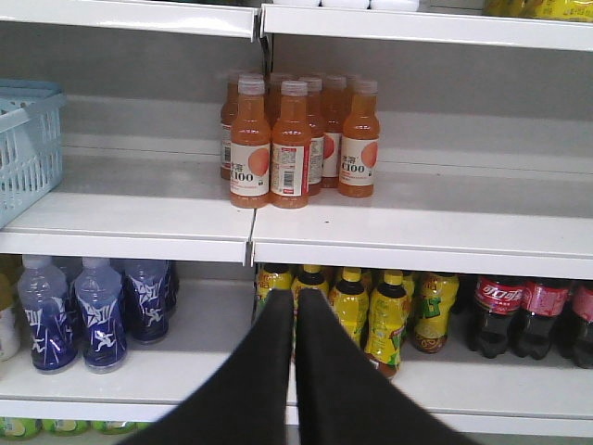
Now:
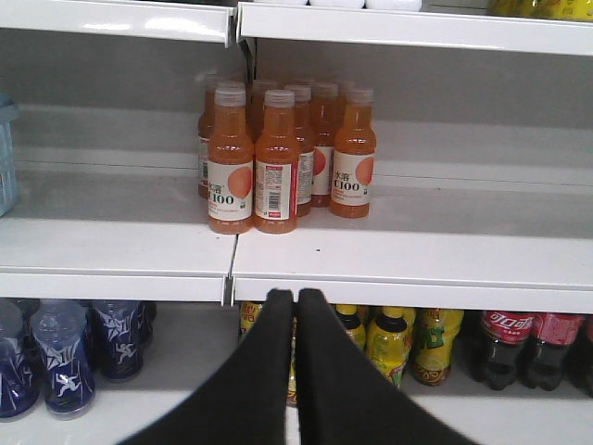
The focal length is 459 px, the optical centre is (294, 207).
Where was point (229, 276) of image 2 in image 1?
[249, 241]
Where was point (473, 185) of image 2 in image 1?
[471, 172]
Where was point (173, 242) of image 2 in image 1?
[200, 213]
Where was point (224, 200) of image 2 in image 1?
[245, 178]
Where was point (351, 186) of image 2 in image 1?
[357, 168]
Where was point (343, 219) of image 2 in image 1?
[349, 198]
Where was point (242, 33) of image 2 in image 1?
[265, 30]
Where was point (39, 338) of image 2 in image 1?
[81, 298]
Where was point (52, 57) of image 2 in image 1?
[91, 53]
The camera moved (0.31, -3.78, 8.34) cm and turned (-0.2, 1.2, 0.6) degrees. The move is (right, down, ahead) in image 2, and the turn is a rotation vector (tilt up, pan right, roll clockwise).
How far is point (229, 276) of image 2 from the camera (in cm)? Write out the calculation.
In image 1: (249, 241)
Lens distortion: small
With the camera's turn undone = (249, 241) rotated by (0.2, -1.2, -0.6) degrees = (240, 240)
Parallax in y = 240 - 276 = -36 px
Pixels from centre = 240 - 207 = 33 px
Depth = (focal length × move down - pixels from centre × move ahead) / parallax = (459 × (-3.78) - 33 × 8.34) / (-36) = (-1735.02 - 275.22) / (-36) = -2010.24 / (-36) = 55.8 cm
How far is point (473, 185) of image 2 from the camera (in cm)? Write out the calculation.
In image 1: (471, 172)
Lens distortion: small
With the camera's turn undone = (471, 172) rotated by (0.2, -1.2, -0.6) degrees = (460, 169)
Parallax in y = 169 - 185 = -16 px
Pixels from centre = 169 - 207 = -38 px
Depth = (focal length × move down - pixels from centre × move ahead) / parallax = (459 × (-3.78) - (-38) × 8.34) / (-16) = (-1735.02 - (-316.92)) / (-16) = -1418.1 / (-16) = 88.6 cm
